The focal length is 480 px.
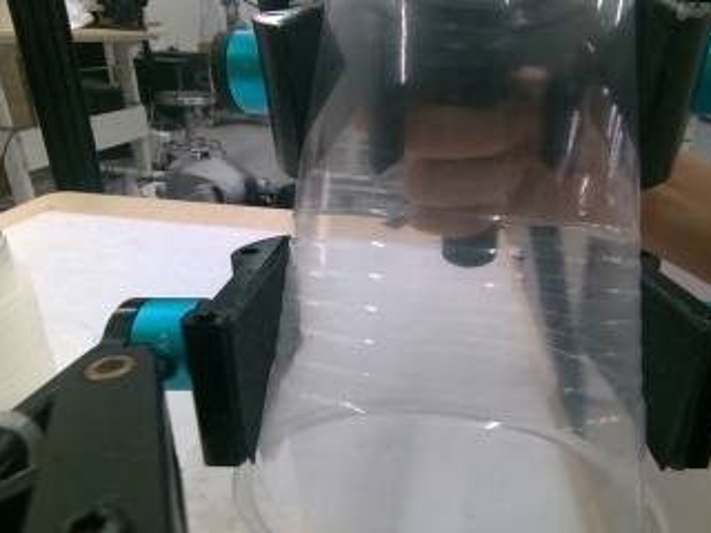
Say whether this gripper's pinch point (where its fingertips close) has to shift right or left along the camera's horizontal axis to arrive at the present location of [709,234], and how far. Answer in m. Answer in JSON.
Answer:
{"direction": "right", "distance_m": 0.178}

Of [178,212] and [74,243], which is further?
[178,212]

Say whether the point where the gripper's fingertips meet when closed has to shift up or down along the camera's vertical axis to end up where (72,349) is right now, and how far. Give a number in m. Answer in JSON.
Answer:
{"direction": "down", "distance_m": 0.048}

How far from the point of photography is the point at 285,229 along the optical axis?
542mm

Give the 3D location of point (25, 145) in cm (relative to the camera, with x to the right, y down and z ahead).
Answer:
(-127.5, -47.1, 197.4)

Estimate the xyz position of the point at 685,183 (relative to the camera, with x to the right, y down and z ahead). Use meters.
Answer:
(0.180, -0.046, 0.248)

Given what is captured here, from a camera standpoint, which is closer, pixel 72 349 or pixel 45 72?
pixel 72 349

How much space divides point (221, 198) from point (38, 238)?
5.240 ft

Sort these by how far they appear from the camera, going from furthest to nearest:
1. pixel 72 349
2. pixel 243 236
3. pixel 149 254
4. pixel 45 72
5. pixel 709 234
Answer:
1. pixel 45 72
2. pixel 243 236
3. pixel 149 254
4. pixel 72 349
5. pixel 709 234

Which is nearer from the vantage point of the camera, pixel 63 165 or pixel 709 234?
pixel 709 234

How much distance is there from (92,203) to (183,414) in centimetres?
41.9

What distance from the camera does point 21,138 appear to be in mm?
1955

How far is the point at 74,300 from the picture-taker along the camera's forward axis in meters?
0.40

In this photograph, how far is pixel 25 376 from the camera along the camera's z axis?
241 mm

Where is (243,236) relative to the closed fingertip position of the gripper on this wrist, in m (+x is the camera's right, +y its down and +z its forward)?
(-0.134, -0.039, 0.401)

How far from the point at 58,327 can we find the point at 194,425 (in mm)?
154

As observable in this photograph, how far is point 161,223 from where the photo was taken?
1.787 ft

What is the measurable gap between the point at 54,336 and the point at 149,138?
2.64 m

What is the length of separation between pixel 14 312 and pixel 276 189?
79.67 inches

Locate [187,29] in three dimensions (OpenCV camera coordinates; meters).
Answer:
(-1.418, -2.018, 4.220)

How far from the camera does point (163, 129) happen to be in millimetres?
3269

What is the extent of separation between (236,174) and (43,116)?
0.95 metres

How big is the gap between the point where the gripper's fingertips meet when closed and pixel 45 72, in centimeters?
136.3

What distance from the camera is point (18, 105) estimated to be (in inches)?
78.52

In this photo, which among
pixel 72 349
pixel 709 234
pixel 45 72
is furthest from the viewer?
pixel 45 72

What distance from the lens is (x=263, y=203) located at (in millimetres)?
2148

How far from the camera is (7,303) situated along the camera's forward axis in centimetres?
22.7
